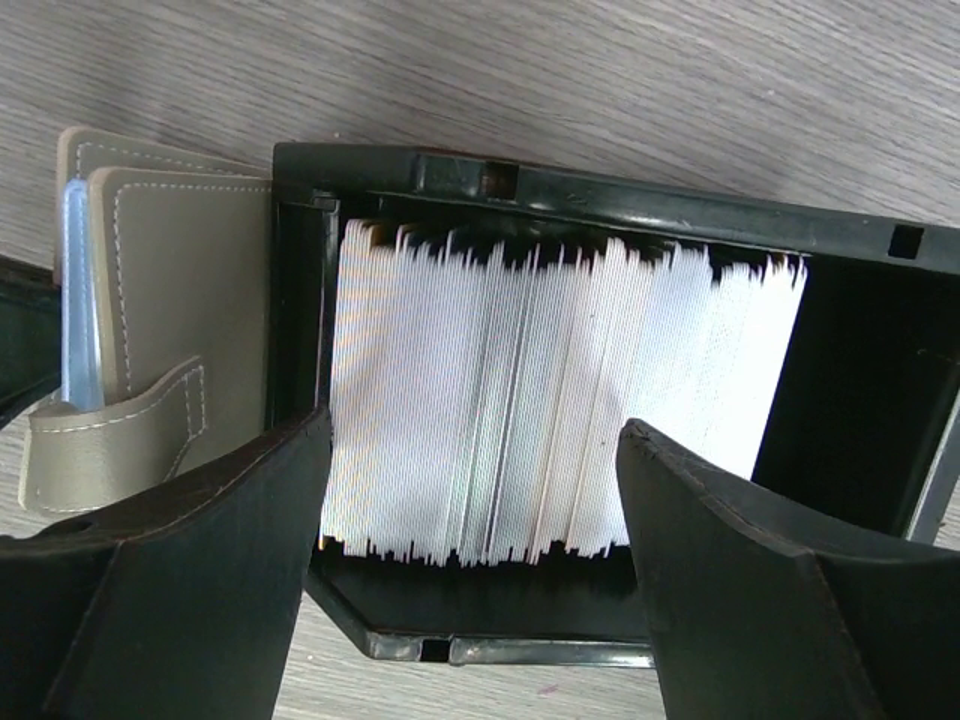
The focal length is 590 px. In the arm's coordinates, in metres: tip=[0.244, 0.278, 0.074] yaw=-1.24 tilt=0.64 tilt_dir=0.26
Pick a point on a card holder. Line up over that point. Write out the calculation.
Card holder: at (177, 239)
Where the gripper would land: (471, 429)
Gap right in the picture ≈ -0.064 m
Gap up in the picture ≈ 0.047 m
Picture right, in the arm's axes = (cos(yaw), sin(yaw)) = (cos(-1.24), sin(-1.24)) = (0.325, -0.946)
Picture up, in the arm's axes = (-sin(yaw), cos(yaw)) = (0.946, 0.325)
Move = gap right × picture right + gap up × picture up = -0.064 × (0.325, -0.946) + 0.047 × (0.946, 0.325) = (0.024, 0.076) m
Goal = tip + move = (0.244, 0.278) + (0.024, 0.076) = (0.268, 0.354) m
Length of the move = √(0.024² + 0.076²) = 0.080 m
Lined up already (within 0.02 m)? 0.080 ≥ 0.02, so no
